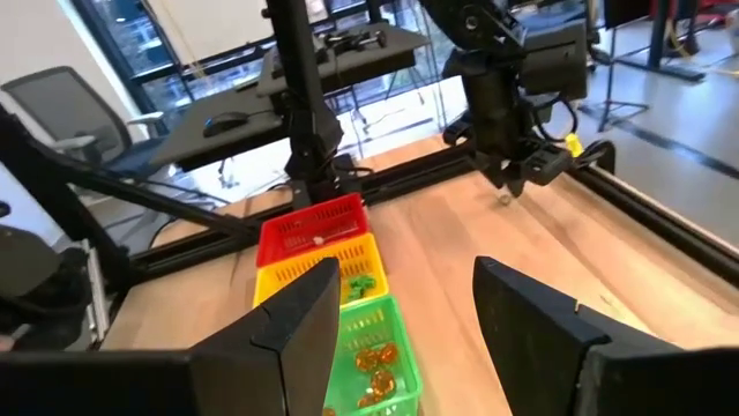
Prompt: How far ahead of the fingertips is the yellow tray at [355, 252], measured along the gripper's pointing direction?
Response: 33.6 centimetres

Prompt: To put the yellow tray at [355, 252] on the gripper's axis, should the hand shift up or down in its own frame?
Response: Down

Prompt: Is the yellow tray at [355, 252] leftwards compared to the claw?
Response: Yes

